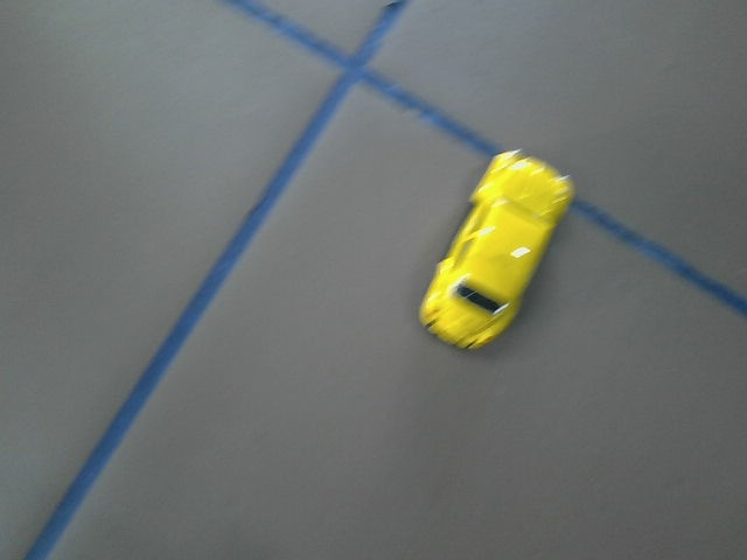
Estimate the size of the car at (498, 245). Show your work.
True span ≈ 12.2 cm
Endpoints: (451, 343), (539, 160)
Span in pixels = √((539 − 451)² + (343 − 160)²) = 203 px
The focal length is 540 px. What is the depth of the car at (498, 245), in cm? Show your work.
Distance from the camera = focal length × true span / span in pixels = 540 × 12.2 / 203 = 32.5 cm
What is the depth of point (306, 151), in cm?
33.0
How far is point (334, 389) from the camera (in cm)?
30.6
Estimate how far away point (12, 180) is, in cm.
31.4
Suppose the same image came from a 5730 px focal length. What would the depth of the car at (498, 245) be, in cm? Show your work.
Distance from the camera = focal length × true span / span in pixels = 5730 × 12.2 / 203 = 344.4 cm
